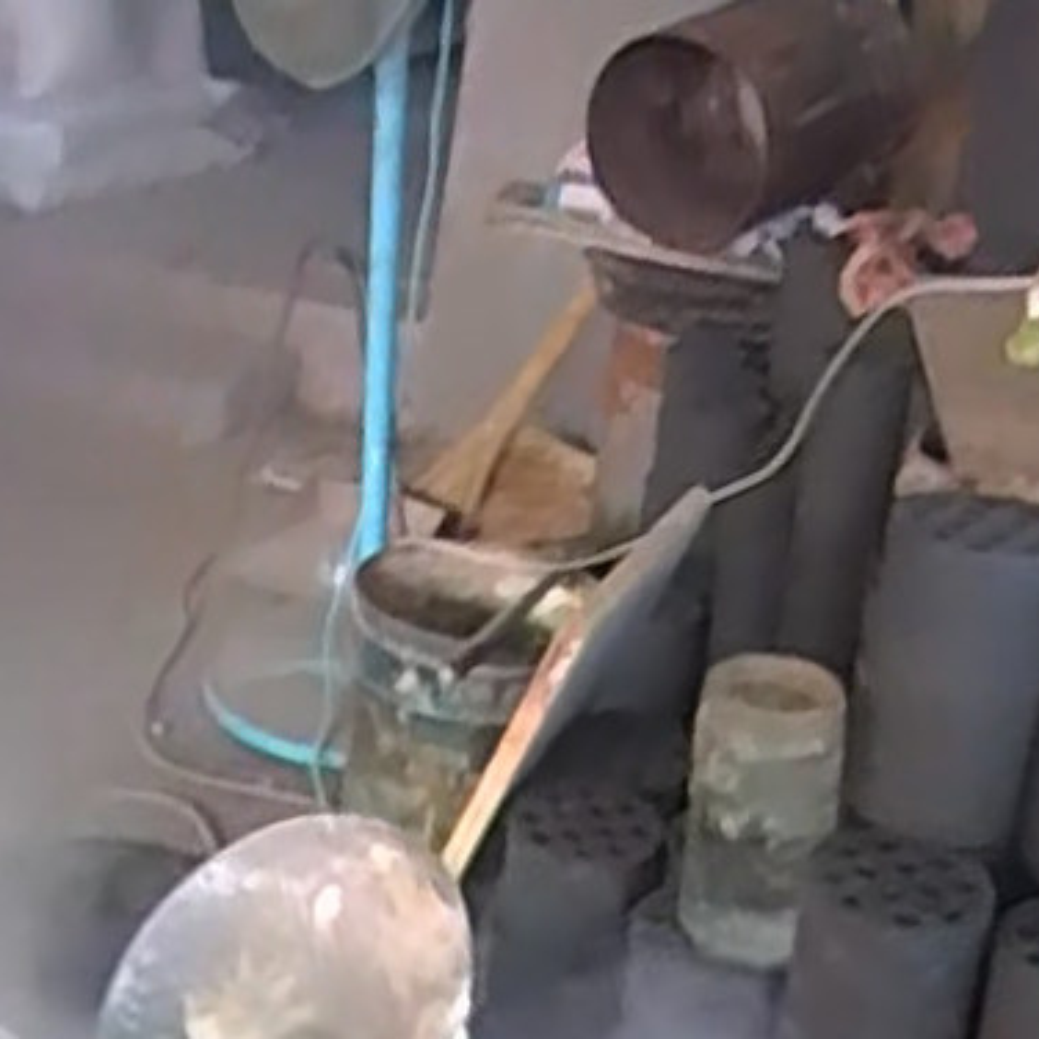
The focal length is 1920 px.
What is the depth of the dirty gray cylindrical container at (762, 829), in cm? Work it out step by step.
Opposite edges: (782, 653), (746, 966)
Real size ≈ 18.3 cm
Size in pixels = sqrt((782 - 746)^2 + (966 - 653)^2) = 315 px
Distance = focal length * real size / size in pixels = 1920 * 18.3 / 315 = 111.5 cm
